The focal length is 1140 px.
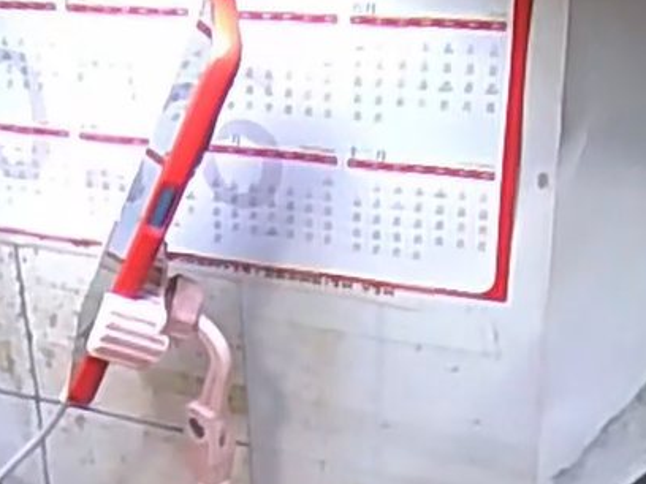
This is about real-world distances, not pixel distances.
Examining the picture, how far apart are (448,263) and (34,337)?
246 millimetres

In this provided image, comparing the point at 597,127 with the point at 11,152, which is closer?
the point at 597,127

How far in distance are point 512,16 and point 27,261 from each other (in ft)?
0.941

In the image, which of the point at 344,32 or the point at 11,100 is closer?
the point at 344,32

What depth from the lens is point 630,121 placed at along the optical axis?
0.454m

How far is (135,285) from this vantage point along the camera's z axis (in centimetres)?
43.2

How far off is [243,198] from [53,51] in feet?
0.382

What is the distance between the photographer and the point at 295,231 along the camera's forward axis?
0.533 m

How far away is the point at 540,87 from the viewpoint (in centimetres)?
47.0

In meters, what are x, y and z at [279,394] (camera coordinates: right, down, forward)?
(-0.022, 0.078, 0.577)

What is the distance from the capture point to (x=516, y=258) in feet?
1.648

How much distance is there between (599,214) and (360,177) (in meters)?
0.102

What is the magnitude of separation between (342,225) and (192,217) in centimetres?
7.5

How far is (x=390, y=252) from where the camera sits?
20.48 inches

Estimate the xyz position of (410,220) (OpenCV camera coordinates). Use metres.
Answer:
(0.038, -0.009, 0.510)

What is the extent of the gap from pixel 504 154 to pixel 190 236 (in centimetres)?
15.5

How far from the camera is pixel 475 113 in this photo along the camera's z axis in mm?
483

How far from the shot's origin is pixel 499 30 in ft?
1.533

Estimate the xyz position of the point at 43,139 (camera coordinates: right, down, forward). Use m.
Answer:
(-0.141, -0.052, 0.566)

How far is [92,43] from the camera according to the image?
1.743 feet
